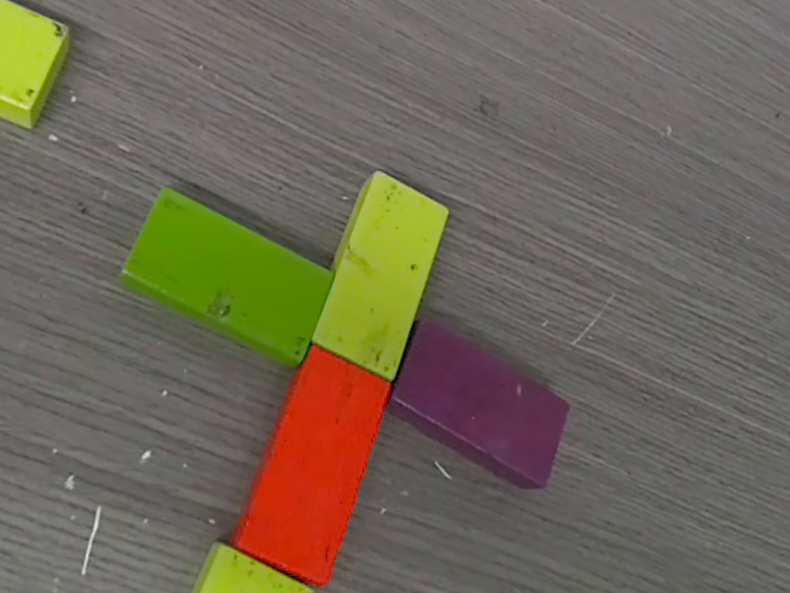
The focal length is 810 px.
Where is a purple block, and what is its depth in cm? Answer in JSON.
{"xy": [465, 395], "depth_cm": 26.0}
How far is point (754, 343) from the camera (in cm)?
31.8
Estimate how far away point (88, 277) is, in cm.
24.5
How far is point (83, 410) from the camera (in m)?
0.234
